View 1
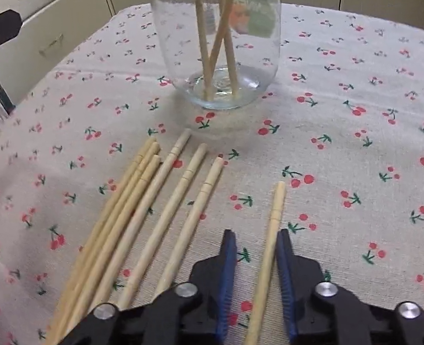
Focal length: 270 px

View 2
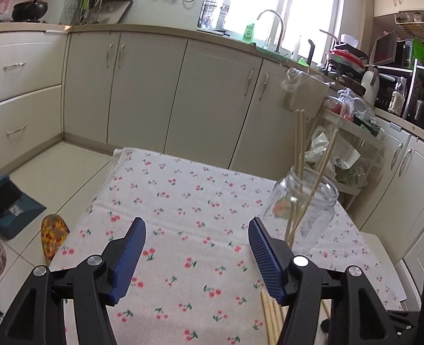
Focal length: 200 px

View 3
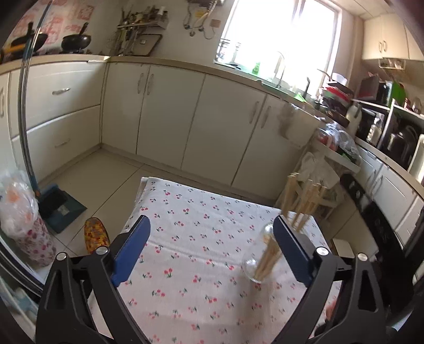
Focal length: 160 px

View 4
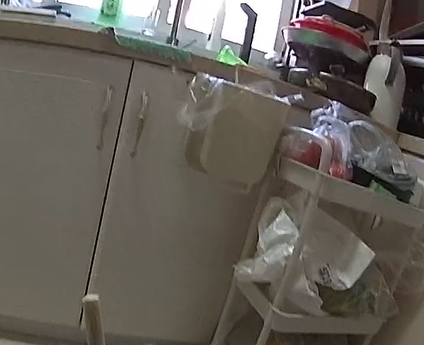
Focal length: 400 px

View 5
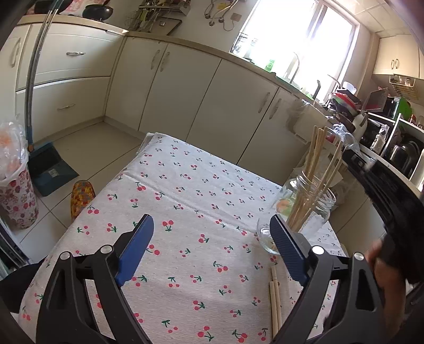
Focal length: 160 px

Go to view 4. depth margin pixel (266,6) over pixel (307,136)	76.1 cm.
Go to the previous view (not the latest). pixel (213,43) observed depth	147.6 cm.
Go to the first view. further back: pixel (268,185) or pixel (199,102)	Pixel (199,102).
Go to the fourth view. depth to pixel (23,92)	79.4 cm.
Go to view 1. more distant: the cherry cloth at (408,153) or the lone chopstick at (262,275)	The cherry cloth.
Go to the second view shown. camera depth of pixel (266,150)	104.7 cm.
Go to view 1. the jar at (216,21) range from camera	13.7 cm.
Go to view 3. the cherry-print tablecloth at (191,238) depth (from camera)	29.5 cm.
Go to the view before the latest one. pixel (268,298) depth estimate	82.5 cm.
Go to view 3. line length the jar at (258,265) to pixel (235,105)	85.8 cm.
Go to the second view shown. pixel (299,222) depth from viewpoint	19.5 cm.
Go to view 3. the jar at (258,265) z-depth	23.4 cm.
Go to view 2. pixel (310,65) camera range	117.3 cm.
